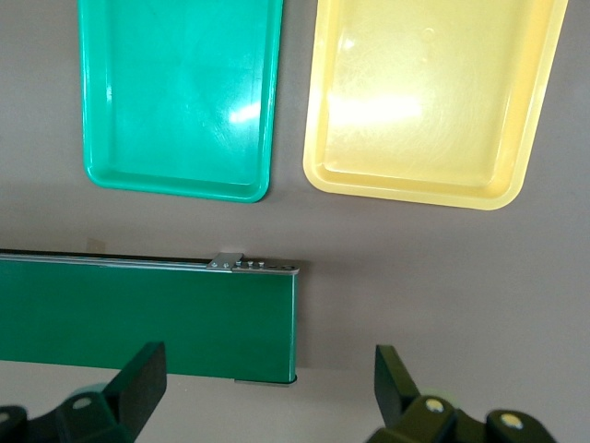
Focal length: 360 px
the green tray at (179, 74) left/right of gripper	left
TCP advance needed to reach the green tray at (179, 74)	0.326 m
